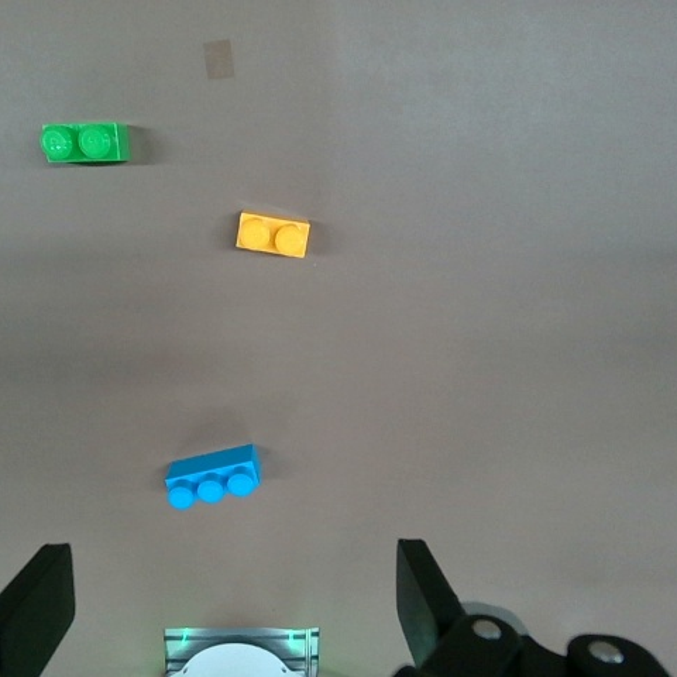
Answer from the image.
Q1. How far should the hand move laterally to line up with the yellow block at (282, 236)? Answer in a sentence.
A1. The lateral move that lines the hand up with the yellow block at (282, 236) is 1.9cm right.

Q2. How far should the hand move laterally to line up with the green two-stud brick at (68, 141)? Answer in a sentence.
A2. The lateral move that lines the hand up with the green two-stud brick at (68, 141) is 15.8cm left.

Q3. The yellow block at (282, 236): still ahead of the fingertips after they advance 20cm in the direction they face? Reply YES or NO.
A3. YES

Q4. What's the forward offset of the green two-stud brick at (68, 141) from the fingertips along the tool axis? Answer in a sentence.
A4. Counting only the direction the gripper points, the green two-stud brick at (68, 141) is ahead of the jaw tips by 30.3cm.

